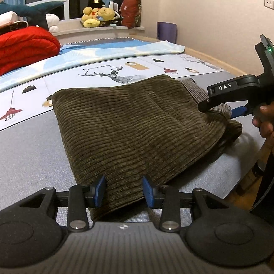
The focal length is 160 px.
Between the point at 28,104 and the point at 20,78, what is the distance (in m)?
0.326

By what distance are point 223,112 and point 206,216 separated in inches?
10.13

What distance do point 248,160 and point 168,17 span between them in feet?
5.685

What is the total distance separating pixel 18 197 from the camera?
176 millimetres

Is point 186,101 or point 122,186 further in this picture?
point 186,101

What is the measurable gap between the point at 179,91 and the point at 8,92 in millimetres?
609

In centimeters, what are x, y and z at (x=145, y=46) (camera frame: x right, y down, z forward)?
(7.6, -67.6, 103.6)

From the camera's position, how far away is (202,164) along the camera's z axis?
25.4 cm

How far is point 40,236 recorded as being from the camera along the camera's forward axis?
0.043m

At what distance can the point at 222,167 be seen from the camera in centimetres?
25.4

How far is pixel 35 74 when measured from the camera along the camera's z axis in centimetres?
56.1

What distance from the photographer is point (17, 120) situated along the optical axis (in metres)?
0.321

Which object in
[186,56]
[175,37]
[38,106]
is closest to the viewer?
[38,106]

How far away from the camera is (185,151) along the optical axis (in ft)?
0.689

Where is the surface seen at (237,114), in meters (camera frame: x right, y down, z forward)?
(0.205, -0.046, 0.270)

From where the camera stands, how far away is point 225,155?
0.902 feet

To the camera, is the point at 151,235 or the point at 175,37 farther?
the point at 175,37

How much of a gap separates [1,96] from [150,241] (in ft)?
2.218

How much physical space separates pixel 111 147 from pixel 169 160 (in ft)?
0.247

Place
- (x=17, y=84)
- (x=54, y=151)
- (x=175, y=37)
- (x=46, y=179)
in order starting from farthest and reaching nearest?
(x=175, y=37) → (x=17, y=84) → (x=54, y=151) → (x=46, y=179)

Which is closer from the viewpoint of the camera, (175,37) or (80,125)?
(80,125)

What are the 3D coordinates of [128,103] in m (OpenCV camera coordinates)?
(-0.015, -0.061, 0.279)

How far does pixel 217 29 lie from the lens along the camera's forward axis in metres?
1.038
